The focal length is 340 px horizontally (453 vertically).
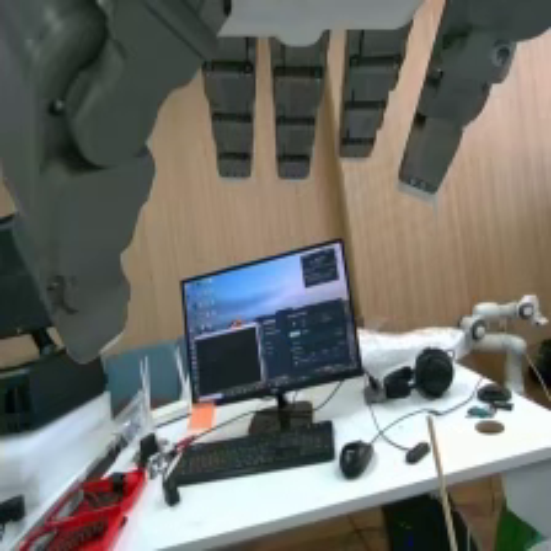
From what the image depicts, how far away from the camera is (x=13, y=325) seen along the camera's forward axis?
1148mm

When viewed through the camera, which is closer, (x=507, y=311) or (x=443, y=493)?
(x=443, y=493)

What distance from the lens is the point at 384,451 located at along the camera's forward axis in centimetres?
78.8

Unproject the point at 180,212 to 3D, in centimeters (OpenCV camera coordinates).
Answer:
(-79.8, -37.7, 273.7)

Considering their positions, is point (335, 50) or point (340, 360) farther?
point (335, 50)

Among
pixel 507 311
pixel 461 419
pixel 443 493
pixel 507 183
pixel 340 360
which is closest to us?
pixel 443 493

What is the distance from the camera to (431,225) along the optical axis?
253.8cm

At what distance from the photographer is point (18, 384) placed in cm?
98.3

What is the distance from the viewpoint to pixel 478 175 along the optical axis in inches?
105.14

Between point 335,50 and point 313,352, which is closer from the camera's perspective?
point 313,352

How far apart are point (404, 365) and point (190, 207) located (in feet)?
6.87

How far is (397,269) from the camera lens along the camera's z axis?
2537 mm

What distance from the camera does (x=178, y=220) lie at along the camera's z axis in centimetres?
273.7

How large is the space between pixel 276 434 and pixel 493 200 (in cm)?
256.1

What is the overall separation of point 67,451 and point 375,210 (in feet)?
7.05

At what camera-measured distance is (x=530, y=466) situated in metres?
0.69

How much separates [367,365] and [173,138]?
7.467 ft

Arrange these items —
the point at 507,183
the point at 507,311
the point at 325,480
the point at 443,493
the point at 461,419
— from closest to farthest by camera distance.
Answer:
1. the point at 443,493
2. the point at 325,480
3. the point at 461,419
4. the point at 507,311
5. the point at 507,183

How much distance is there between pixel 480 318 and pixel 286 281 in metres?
1.89

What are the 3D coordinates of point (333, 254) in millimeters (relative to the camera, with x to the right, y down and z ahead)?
(167, -46, 1039)

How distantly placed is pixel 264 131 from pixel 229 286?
1.89 metres

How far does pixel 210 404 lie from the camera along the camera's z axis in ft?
3.45

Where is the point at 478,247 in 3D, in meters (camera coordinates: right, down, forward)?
(1.590, -0.163, 2.671)
